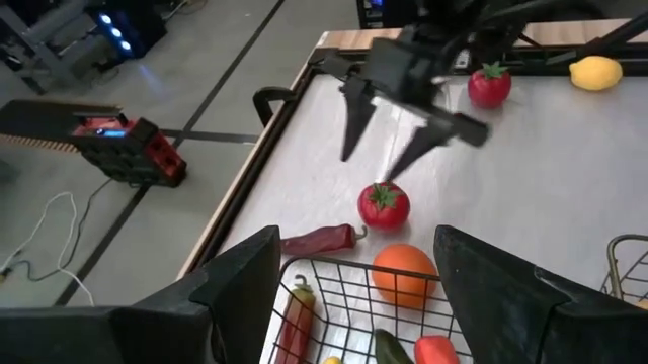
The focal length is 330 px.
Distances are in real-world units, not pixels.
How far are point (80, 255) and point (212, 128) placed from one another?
1000 millimetres

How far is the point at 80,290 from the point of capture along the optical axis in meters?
1.559

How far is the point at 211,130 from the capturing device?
209.6cm

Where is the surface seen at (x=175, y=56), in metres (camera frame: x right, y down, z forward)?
(-1.325, -1.129, 2.846)

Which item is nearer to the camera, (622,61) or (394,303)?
(394,303)

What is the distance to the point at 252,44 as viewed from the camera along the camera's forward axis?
266.9 cm

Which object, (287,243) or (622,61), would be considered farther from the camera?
(622,61)

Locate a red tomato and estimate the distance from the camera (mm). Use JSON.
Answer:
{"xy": [383, 205], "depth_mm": 429}

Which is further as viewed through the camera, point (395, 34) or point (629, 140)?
point (395, 34)

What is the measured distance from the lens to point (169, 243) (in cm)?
161.2

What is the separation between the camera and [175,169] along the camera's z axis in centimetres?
180.6

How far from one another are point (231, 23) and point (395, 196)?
10.293 ft

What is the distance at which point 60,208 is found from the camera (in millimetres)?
1951

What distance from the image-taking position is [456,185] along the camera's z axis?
0.492 metres

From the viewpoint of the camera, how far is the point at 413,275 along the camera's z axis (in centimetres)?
30.4

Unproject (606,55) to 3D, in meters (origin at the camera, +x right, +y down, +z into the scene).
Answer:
(0.489, -0.228, 0.567)

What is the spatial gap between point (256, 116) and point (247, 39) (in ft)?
3.469

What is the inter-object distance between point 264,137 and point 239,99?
173.7 centimetres
